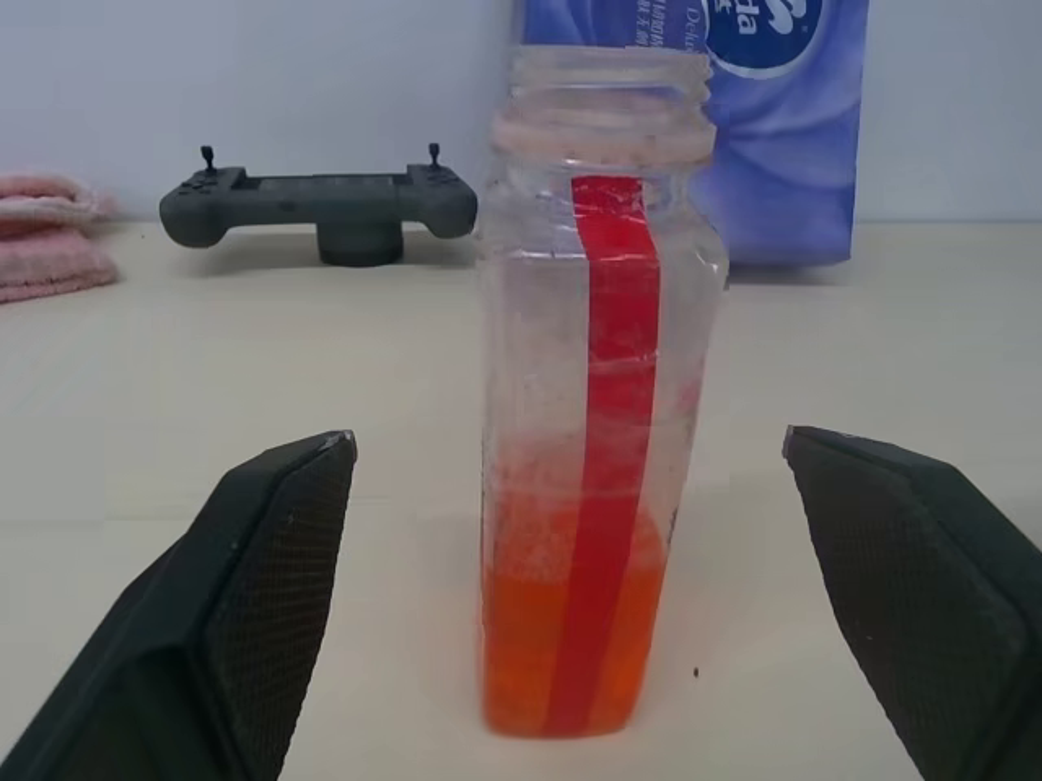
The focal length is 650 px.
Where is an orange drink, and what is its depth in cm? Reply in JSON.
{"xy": [569, 645], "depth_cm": 15.3}
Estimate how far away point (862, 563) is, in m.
0.082
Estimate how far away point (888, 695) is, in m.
0.076
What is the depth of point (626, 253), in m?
0.113
